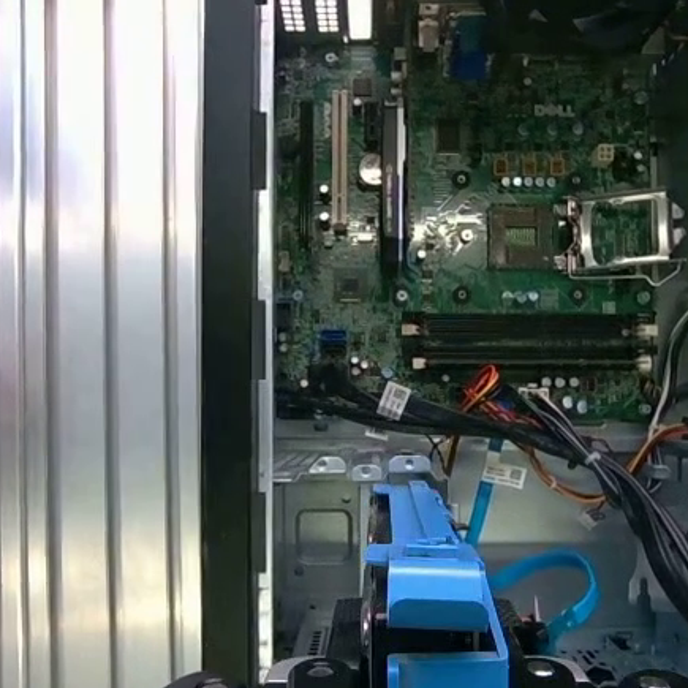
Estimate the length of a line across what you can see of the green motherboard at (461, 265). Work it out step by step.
True size: about 21.1 cm
Edges: (457, 396), (469, 72)
Size in the image = sqrt((469 - 457)^2 + (396 - 72)^2) = 324 px
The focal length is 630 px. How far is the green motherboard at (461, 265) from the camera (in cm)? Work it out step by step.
Distance from the camera = focal length * true size / size in the image = 630 * 21.1 / 324 = 41.0 cm
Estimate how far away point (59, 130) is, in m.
0.417
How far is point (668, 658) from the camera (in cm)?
38.9
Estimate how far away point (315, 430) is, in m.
0.408
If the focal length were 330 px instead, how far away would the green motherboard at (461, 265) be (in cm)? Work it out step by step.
Distance from the camera = focal length * true size / size in the image = 330 * 21.1 / 324 = 21.5 cm
